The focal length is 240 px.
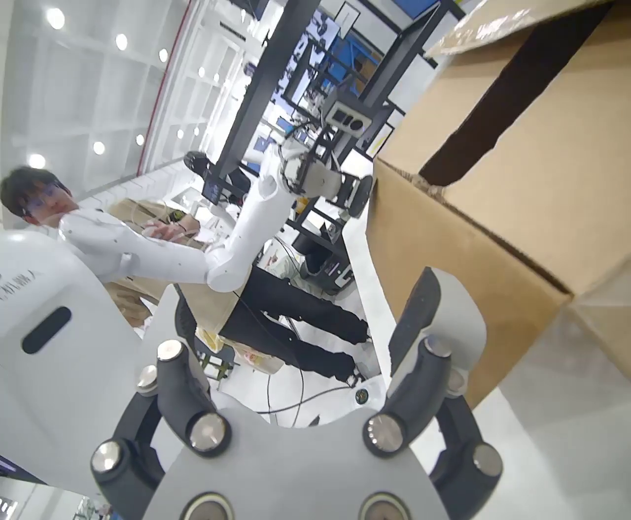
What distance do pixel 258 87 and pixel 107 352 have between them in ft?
2.468

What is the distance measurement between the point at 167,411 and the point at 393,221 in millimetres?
235

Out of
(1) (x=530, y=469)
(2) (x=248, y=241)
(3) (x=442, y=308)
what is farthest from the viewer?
(2) (x=248, y=241)

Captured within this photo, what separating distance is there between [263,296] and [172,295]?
106.0cm

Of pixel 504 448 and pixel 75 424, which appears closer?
pixel 504 448

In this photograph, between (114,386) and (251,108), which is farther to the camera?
(251,108)

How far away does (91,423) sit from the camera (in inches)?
11.27

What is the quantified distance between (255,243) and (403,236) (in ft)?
1.265

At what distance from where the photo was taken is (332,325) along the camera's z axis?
49.78 inches

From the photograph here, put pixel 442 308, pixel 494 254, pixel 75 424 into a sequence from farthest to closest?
pixel 75 424, pixel 494 254, pixel 442 308

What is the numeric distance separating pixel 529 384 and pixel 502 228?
177 millimetres

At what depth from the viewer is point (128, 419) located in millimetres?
70

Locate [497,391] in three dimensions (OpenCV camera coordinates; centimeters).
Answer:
(18.1, 12.7, 21.7)

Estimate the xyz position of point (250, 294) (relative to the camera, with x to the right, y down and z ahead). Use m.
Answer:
(-0.268, 0.174, 1.119)

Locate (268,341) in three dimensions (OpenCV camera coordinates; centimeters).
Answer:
(-18.0, 38.8, 110.2)

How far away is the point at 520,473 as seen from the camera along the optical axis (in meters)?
0.172

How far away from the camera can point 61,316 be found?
0.288m

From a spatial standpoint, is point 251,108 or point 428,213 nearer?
point 428,213

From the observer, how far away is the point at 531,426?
0.182m

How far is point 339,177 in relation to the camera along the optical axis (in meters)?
0.342

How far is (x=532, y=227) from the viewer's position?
0.106 meters

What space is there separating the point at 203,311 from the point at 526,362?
99.3 centimetres

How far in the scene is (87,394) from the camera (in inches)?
11.46
